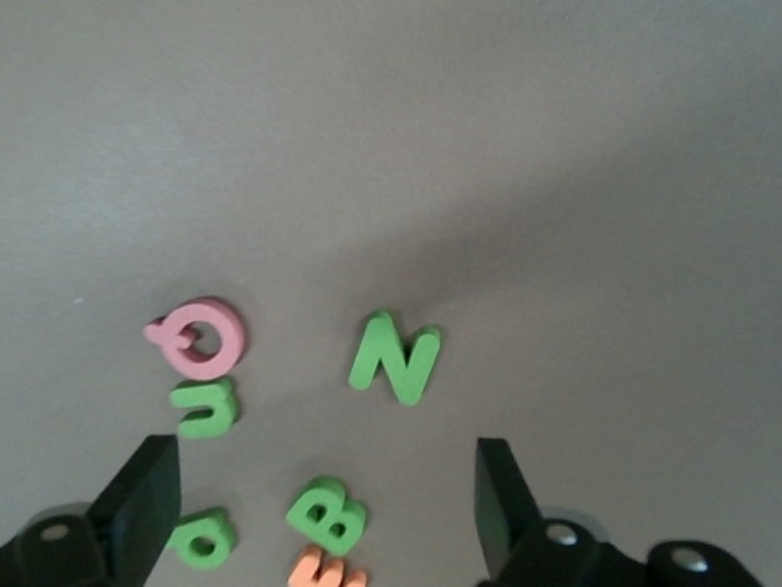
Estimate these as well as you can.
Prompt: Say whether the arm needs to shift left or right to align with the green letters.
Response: Right

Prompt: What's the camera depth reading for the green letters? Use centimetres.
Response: Roughly 25.0cm

